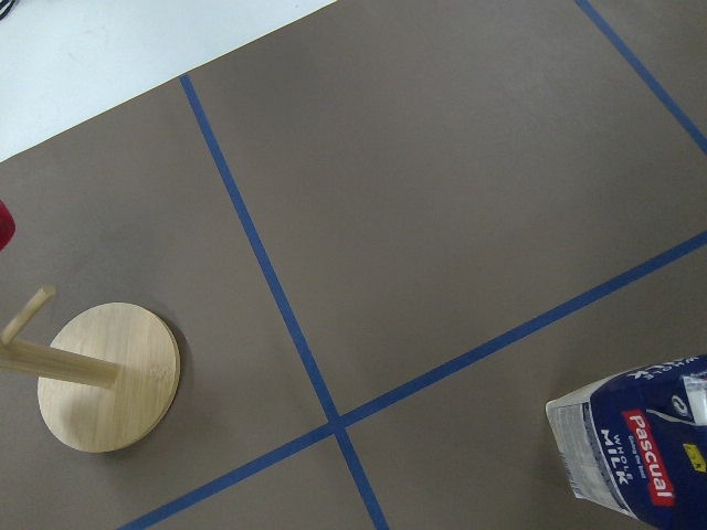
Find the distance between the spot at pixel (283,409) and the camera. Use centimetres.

Approx. 42 cm.

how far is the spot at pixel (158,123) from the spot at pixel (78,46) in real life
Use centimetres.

Approx. 27 cm.

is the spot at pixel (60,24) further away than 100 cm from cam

No.

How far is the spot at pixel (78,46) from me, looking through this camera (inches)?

Approx. 27 in.

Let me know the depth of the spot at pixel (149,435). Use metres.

Approx. 0.43 m.

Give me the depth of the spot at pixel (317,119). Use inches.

Approx. 20 in.

